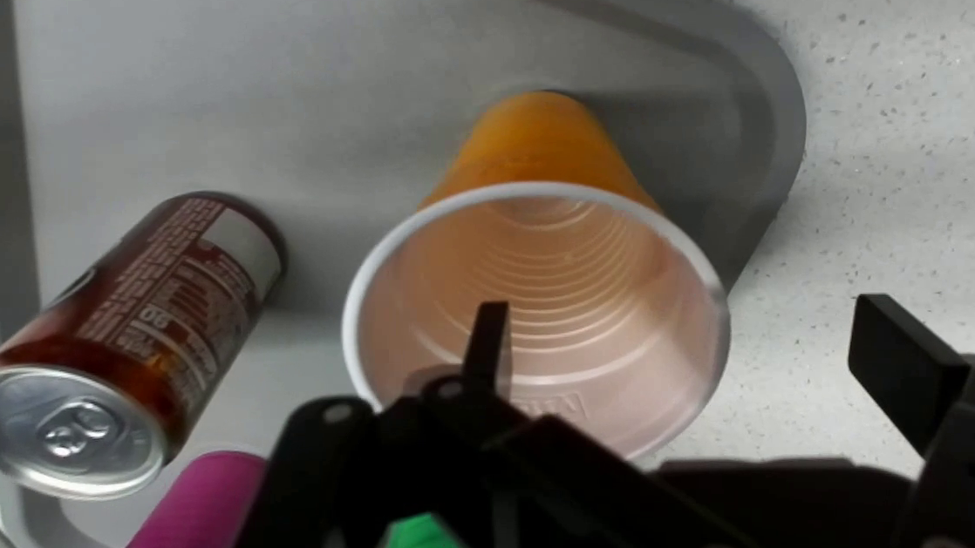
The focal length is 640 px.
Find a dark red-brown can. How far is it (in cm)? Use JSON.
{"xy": [116, 361], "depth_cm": 18.0}
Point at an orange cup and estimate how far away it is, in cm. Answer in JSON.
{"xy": [539, 231], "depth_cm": 25.1}
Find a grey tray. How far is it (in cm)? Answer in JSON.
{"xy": [279, 74], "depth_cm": 23.4}
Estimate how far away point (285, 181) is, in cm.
25.7
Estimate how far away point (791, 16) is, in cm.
23.2
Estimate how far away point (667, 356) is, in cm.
18.2
